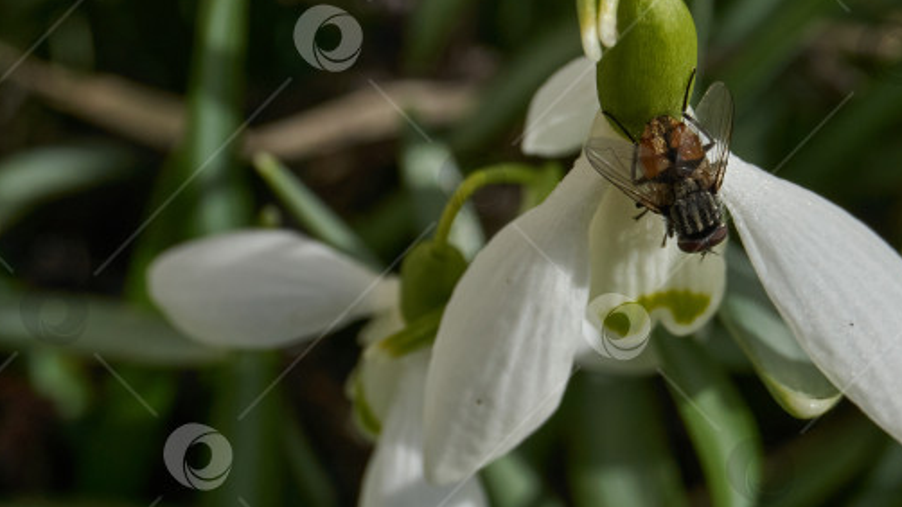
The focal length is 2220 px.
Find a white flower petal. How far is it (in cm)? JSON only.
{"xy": [509, 333], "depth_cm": 10.2}
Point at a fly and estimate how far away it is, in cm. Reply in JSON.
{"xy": [676, 169], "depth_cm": 10.2}
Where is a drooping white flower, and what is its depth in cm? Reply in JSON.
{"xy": [680, 295], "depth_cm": 11.0}
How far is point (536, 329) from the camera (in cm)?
10.2
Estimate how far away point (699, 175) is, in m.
0.10
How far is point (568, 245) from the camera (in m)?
0.10
